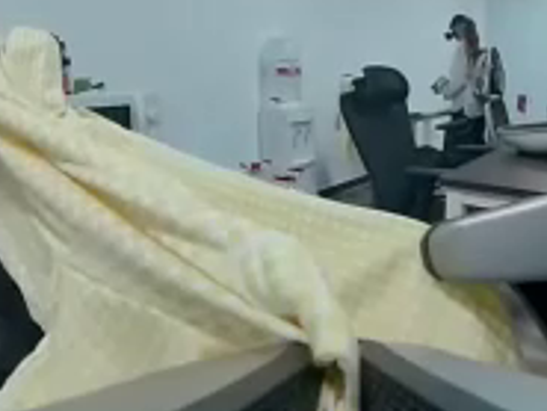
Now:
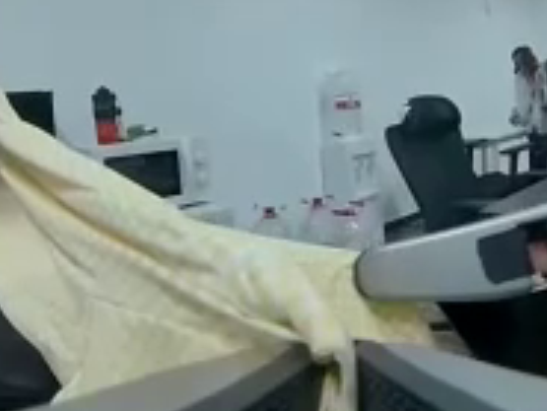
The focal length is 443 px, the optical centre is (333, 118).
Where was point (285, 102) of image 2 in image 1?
[226, 64]
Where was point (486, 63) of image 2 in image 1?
[416, 41]
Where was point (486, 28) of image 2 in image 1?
[420, 6]
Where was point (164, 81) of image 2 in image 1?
[104, 34]
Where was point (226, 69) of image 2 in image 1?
[169, 26]
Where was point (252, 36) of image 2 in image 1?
out of view
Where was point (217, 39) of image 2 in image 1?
out of view
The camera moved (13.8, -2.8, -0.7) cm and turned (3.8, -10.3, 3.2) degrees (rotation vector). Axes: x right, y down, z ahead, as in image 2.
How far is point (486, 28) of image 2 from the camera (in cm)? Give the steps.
In image 1: (420, 6)
Lens distortion: too large to triangulate
Depth ≈ 494.5 cm
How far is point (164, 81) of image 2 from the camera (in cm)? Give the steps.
In image 1: (104, 34)
Lens distortion: too large to triangulate
Depth ≈ 248.2 cm
